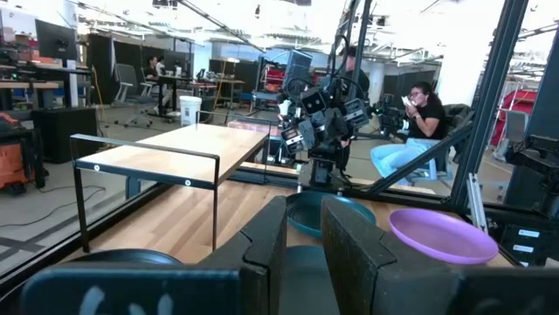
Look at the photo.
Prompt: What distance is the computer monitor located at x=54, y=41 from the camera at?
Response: About 336.4 centimetres from the camera.

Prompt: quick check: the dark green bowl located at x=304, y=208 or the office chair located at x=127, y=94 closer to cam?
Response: The dark green bowl sits closer.

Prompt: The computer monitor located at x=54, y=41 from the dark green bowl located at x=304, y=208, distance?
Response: They're about 417.2 centimetres apart.

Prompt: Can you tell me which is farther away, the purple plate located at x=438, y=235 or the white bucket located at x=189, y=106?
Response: The more distant is the white bucket.

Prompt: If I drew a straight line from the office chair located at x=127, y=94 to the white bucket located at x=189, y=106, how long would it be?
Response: My estimate is 112.7 centimetres.

